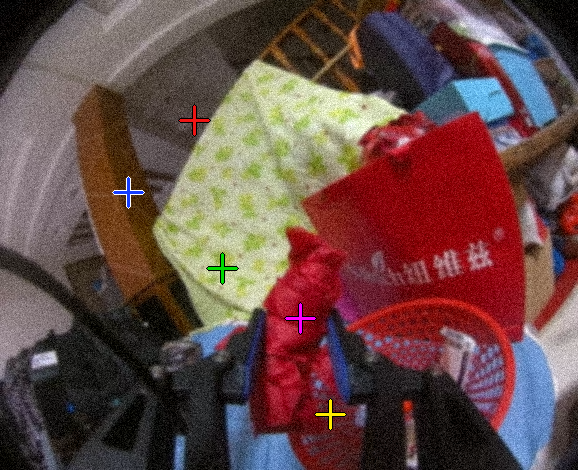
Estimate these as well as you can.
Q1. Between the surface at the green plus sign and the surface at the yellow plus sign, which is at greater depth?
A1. Out of the surface at the green plus sign and the surface at the yellow plus sign, the one further from the camera is the surface at the green plus sign.

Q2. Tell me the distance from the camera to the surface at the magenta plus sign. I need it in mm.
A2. From the look of it, the surface at the magenta plus sign is 110 mm from the camera.

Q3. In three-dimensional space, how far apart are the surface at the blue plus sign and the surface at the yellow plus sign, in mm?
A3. The estimated distance from the surface at the yellow plus sign to the surface at the blue plus sign is 1634 mm.

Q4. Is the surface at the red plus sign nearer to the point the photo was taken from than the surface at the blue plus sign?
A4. no

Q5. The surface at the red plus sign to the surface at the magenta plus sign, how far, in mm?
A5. The distance of the surface at the red plus sign from the surface at the magenta plus sign is about 3895 mm.

